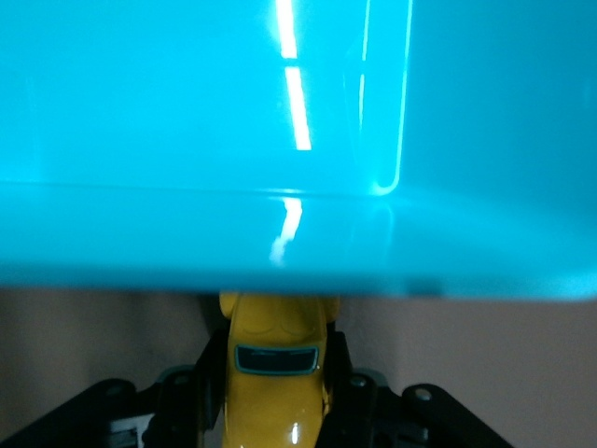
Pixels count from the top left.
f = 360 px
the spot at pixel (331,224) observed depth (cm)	15.1
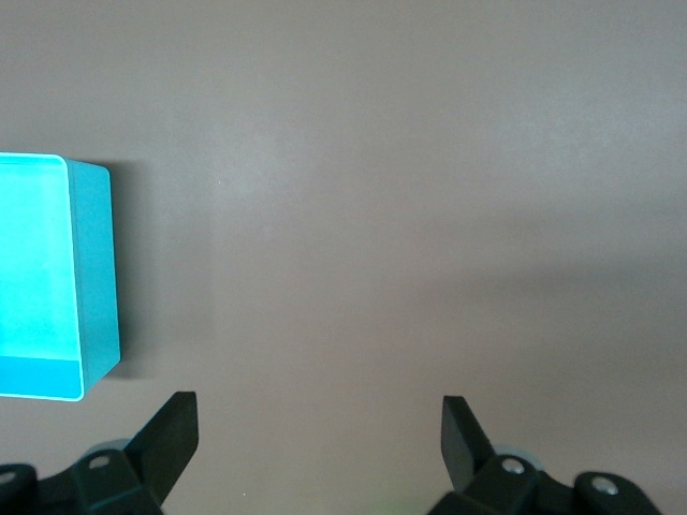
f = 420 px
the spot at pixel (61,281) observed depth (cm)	63.1
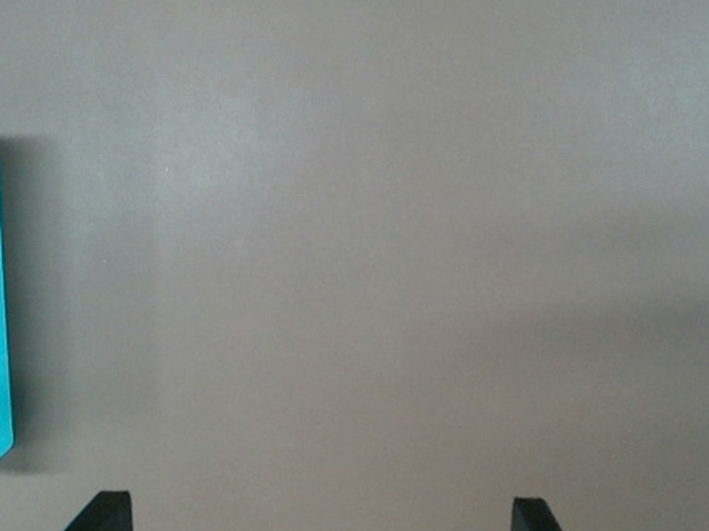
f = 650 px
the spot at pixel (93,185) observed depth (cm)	60.5
